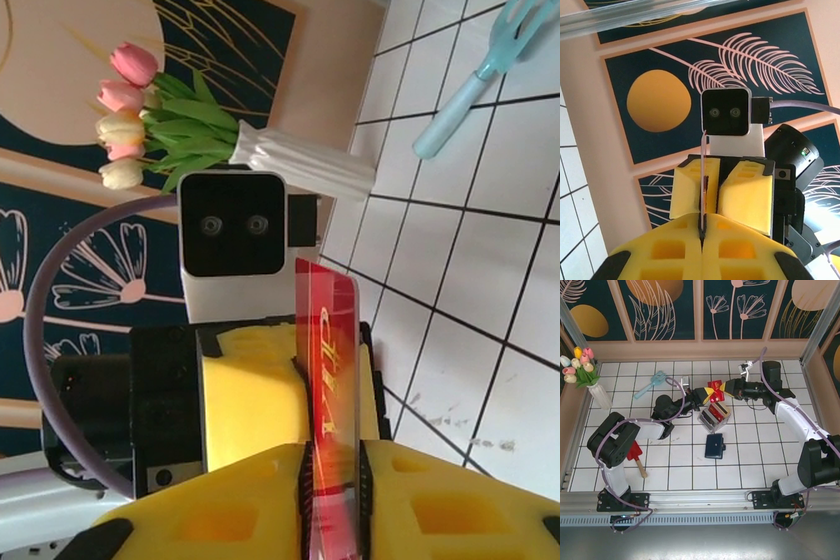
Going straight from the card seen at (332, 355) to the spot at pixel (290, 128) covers 73.1cm.
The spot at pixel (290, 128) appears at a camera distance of 77.5cm.
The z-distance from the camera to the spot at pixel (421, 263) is 50.5cm.
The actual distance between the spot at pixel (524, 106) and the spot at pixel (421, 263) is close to 17.6cm.
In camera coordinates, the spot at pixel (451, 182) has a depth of 48.3cm.
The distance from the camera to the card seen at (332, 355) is 8.8cm.
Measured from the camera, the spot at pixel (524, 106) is 40.8cm away.
